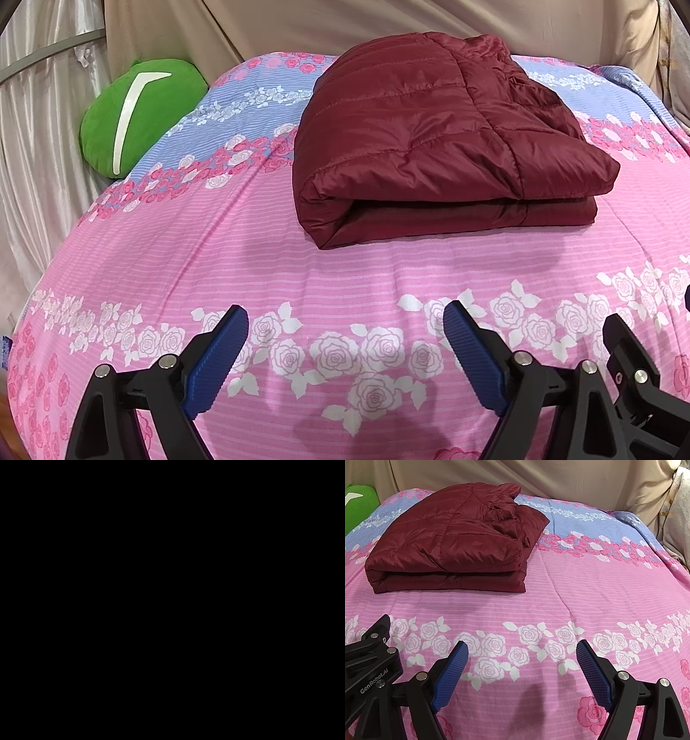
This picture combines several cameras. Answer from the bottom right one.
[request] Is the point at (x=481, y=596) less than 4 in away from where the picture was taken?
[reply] nope
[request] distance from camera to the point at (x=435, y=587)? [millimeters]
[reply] The depth is 187 mm.
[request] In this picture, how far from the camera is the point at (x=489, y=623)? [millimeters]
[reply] Looks like 170 mm.
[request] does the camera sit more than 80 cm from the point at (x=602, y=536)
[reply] nope
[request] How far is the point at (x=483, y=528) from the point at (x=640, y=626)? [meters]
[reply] 0.261 m or so.
